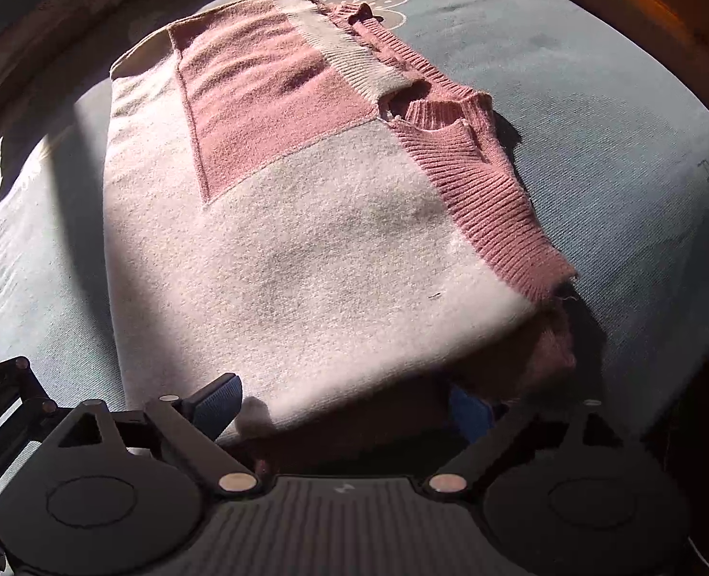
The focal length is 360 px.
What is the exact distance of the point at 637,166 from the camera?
194 millimetres

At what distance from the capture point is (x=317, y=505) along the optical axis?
0.170 feet

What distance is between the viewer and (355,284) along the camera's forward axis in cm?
17.4

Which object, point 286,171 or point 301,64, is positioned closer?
point 286,171

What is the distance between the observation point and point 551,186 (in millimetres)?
196

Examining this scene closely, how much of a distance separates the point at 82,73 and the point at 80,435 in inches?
26.26

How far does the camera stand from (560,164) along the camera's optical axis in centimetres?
20.1

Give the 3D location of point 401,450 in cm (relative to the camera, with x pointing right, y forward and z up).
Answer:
(2.3, 15.8, -7.8)

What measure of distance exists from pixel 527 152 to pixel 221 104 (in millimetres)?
224

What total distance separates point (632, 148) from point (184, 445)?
0.321m

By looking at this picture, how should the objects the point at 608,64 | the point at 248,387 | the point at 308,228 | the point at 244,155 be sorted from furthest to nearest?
the point at 608,64 → the point at 244,155 → the point at 308,228 → the point at 248,387

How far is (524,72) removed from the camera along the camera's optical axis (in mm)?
237

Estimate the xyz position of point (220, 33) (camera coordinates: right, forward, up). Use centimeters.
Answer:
(-13.4, 27.6, 26.1)

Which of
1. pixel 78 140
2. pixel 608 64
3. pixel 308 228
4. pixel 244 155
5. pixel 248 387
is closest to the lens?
pixel 248 387

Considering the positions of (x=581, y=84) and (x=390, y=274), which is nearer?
(x=390, y=274)

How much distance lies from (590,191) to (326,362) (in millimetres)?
197

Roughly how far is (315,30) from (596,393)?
0.343 meters

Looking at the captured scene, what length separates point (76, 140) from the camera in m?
0.301

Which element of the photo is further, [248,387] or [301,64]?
[301,64]

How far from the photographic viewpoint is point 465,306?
161 mm

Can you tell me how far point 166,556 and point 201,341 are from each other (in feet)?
0.499

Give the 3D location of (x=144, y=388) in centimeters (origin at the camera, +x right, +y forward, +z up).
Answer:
(-11.9, 17.2, -5.6)

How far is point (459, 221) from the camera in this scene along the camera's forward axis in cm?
17.9
